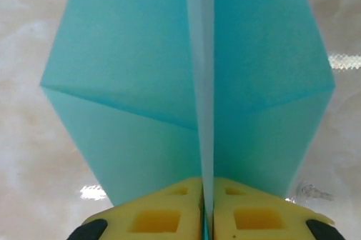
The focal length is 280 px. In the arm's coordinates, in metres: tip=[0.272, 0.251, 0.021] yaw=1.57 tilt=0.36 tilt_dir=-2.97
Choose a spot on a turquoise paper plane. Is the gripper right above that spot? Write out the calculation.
Turquoise paper plane: at (138, 52)
Where the gripper would land: (209, 173)
Offset right in the image ~ -0.025 m
Offset up in the image ~ 0.046 m
Image right, in the arm's axes = (cos(yaw), sin(yaw)) = (cos(1.57), sin(1.57)) = (0.001, 1.000)
Image up, in the arm's axes = (-sin(yaw), cos(yaw)) = (-1.000, 0.001)
Move = offset right * image right + offset up * image up = -0.025 * (0.001, 1.000) + 0.046 * (-1.000, 0.001) = (-0.046, -0.025) m
Goal = tip + move = (0.272, 0.251) + (-0.046, -0.025) = (0.226, 0.226) m
Length of the move = sqrt((-0.046)**2 + (-0.025)**2) = 0.052 m
Lined up (within 0.02 m)? 0.052 >= 0.02, so no
